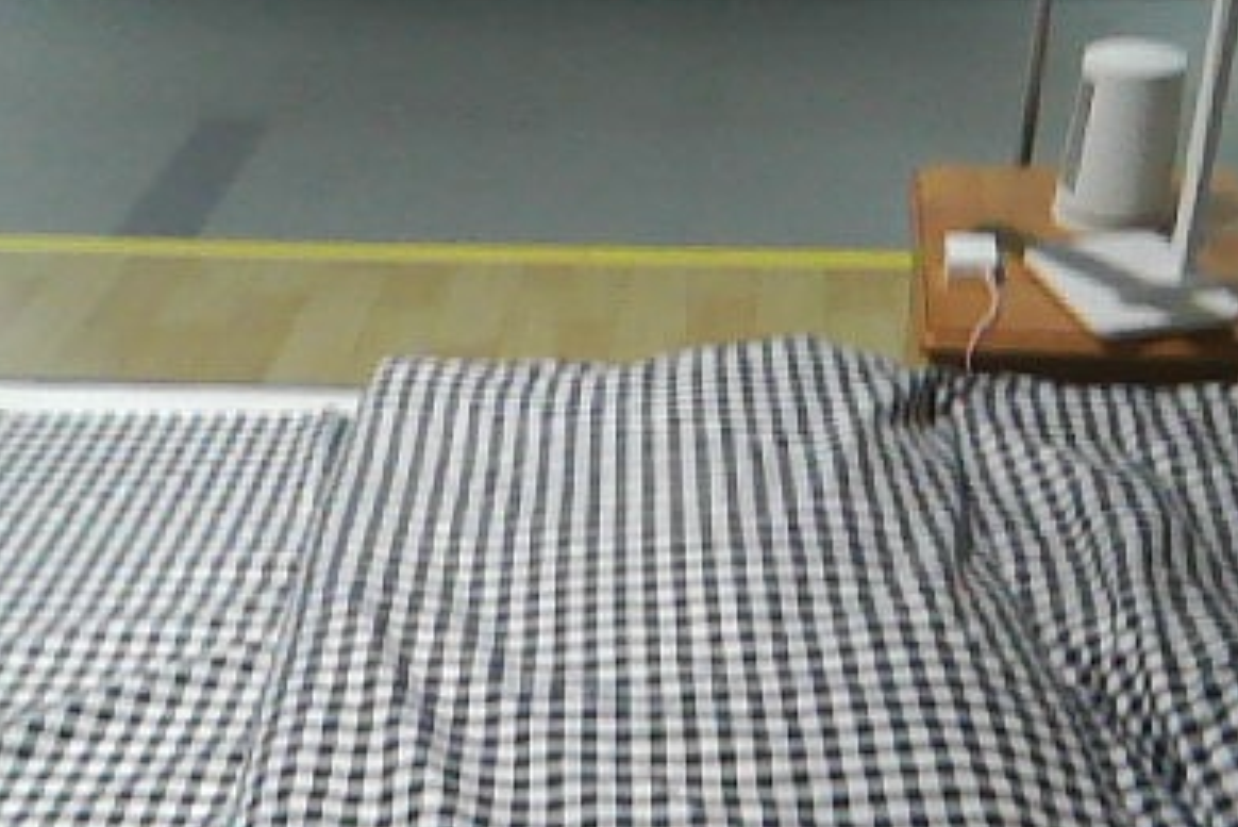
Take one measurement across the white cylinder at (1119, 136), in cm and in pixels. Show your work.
Actual span ≈ 19.7 cm
Edges: (1113, 227), (1127, 39)
Apparent span = √((1127 - 1113)² + (227 - 39)²) = 189 px
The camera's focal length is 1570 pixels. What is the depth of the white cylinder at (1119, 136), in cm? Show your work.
Depth = focal length × actual span / apparent span = 1570 × 19.7 / 189 = 163.6 cm
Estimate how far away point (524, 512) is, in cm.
118.8
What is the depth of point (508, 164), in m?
3.435
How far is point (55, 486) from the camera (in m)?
1.369
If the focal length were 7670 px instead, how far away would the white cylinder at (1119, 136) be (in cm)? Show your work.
Depth = focal length × actual span / apparent span = 7670 × 19.7 / 189 = 799.5 cm
